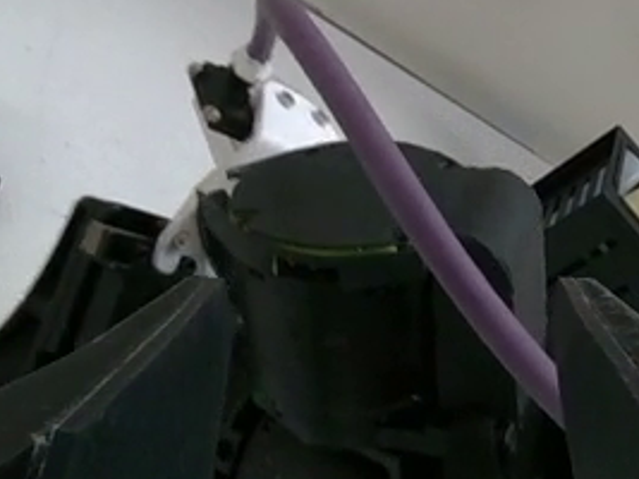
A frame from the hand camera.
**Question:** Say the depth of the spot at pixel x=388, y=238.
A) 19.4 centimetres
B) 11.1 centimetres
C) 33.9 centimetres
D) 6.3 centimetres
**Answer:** A)

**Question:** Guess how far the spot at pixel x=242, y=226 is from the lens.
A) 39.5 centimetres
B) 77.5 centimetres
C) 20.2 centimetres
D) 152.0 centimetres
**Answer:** C)

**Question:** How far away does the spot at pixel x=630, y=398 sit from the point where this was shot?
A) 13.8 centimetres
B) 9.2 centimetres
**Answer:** B)

